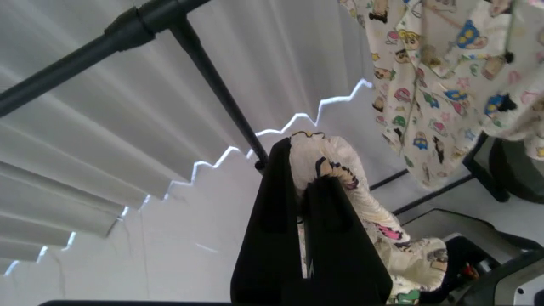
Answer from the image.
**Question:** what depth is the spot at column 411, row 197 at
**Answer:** 1.18 metres

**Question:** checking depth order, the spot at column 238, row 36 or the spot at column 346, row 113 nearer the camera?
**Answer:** the spot at column 238, row 36

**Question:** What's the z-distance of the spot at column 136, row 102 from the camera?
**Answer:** 1.05 metres

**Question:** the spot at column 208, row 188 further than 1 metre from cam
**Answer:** yes

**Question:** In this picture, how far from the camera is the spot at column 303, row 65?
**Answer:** 1.23 metres

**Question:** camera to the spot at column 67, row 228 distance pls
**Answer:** 1.38 metres

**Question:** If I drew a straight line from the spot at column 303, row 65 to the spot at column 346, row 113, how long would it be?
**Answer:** 0.39 metres

